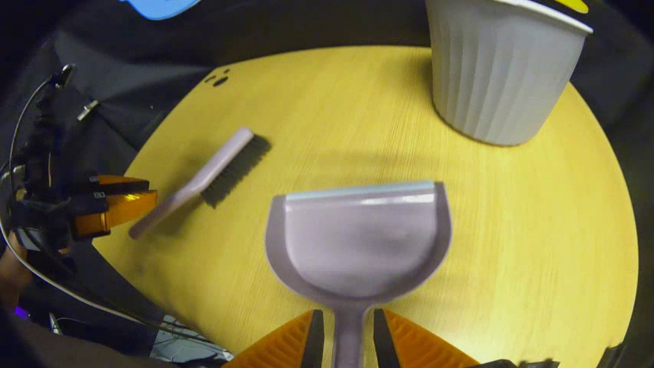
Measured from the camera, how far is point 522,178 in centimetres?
20.5

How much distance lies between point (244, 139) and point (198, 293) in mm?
220

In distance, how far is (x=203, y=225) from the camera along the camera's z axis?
0.290 metres

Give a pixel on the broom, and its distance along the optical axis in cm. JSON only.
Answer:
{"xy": [213, 176], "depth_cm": 27.9}

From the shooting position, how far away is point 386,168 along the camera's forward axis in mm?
258

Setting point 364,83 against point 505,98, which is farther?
point 364,83

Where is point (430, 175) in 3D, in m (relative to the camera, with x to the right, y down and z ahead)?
(0.107, -0.011, 0.240)

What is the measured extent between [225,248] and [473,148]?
0.314 meters

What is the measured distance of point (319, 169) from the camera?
282mm

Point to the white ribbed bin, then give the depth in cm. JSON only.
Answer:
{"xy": [501, 65], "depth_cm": 14.6}

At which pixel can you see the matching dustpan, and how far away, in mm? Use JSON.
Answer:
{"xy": [359, 238], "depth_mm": 205}

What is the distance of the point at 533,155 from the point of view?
0.700ft

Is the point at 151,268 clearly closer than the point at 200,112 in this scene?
Yes

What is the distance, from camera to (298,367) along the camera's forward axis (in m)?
0.076

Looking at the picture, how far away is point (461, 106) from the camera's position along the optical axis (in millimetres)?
222

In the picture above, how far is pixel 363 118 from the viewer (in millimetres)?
308

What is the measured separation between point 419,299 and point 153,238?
0.385 meters

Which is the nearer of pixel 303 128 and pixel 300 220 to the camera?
pixel 300 220

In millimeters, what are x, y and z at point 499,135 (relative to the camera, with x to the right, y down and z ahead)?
(185, -66, 217)

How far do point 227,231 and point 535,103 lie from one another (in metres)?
0.366
